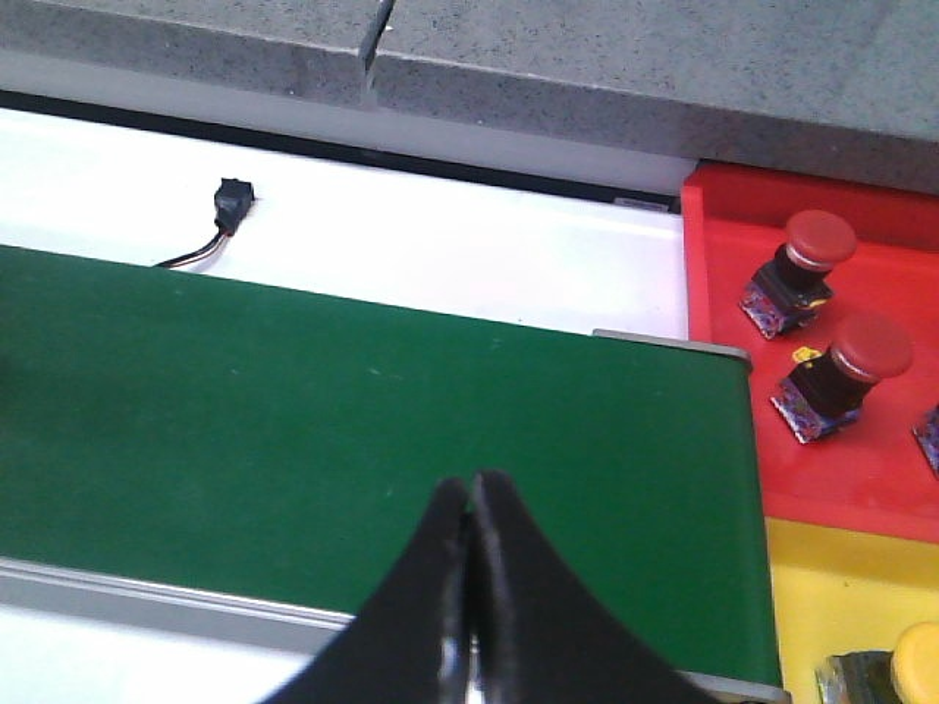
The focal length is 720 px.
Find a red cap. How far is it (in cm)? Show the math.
Position in the image: (872, 348)
Opposite edges: (871, 314), (871, 382)
Size in pixels = 382 − 314 = 68 px
Real size ≈ 3.4 cm
Depth = focal length × real size ÷ size in pixels = 720 × 3.4 ÷ 68 = 36.0 cm
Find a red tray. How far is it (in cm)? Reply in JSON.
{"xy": [869, 480], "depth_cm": 39.1}
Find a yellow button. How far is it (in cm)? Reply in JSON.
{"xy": [914, 663], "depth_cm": 26.5}
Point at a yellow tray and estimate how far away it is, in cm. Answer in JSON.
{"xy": [848, 590], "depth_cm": 35.5}
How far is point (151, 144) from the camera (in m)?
0.519
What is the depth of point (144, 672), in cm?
31.6
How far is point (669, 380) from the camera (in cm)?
34.2
